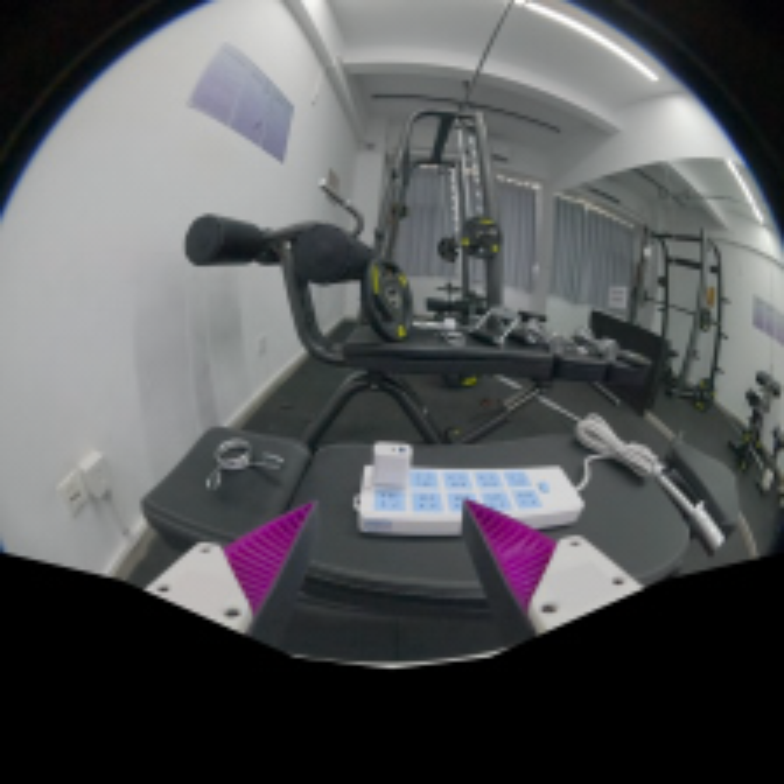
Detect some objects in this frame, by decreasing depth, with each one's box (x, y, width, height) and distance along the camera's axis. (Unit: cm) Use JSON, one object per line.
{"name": "grey curtain", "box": [553, 200, 81, 108], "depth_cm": 397.4}
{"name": "grey curtain", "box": [396, 168, 62, 108], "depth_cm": 393.0}
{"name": "grey curtain", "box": [497, 182, 39, 108], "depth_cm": 379.5}
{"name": "black weight plate", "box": [438, 238, 20, 24], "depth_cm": 323.6}
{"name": "black weight plate", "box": [462, 217, 38, 42], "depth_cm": 190.8}
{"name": "black weight plate", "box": [360, 259, 53, 84], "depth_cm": 83.4}
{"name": "black weight bench", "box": [186, 217, 465, 231], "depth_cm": 60.4}
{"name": "metal spring clip", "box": [206, 438, 78, 52], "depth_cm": 44.0}
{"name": "white charger plug", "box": [374, 441, 39, 49], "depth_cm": 35.3}
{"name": "white power strip", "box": [354, 466, 230, 70], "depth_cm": 34.8}
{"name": "black weight bench", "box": [144, 427, 594, 235], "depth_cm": 26.8}

